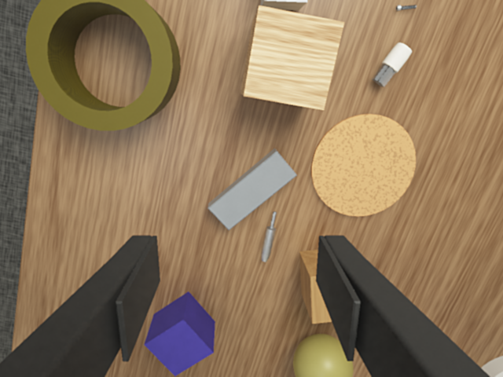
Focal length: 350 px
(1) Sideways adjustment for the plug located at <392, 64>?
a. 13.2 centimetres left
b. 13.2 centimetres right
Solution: b
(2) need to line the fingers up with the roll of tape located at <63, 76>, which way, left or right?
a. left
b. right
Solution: a
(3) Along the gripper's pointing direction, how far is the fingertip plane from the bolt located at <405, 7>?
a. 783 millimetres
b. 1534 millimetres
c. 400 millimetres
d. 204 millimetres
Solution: d
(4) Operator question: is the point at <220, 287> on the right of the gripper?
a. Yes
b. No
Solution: b
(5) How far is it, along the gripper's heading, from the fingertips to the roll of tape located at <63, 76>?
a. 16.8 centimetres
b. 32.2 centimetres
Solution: a
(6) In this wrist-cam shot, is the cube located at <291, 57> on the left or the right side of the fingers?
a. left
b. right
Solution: b
